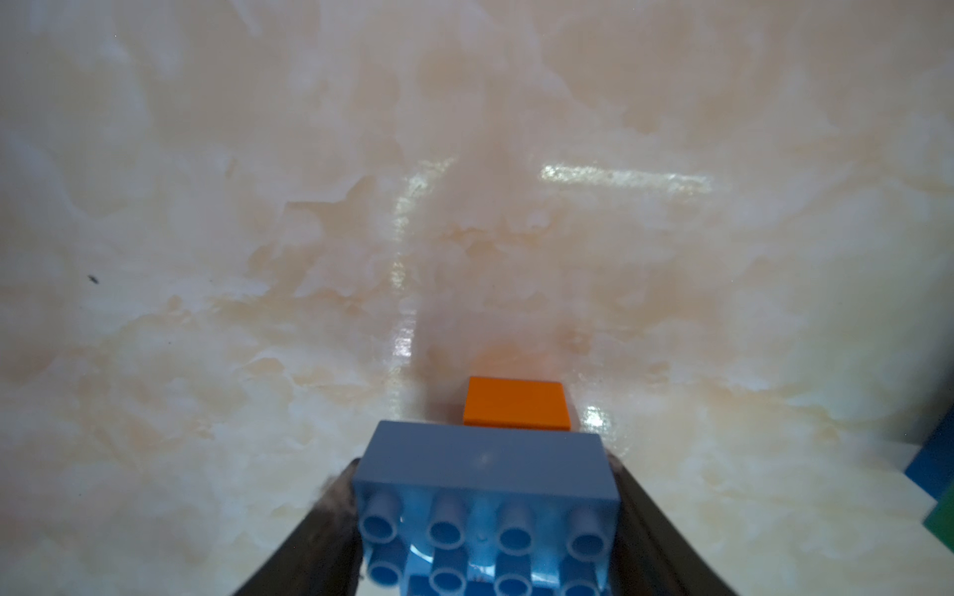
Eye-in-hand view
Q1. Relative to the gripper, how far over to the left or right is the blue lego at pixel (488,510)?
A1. The side-to-side move that centers the gripper on the blue lego at pixel (488,510) is 0.003 m to the right.

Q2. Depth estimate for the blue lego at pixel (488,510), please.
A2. The depth of the blue lego at pixel (488,510) is 0.074 m.

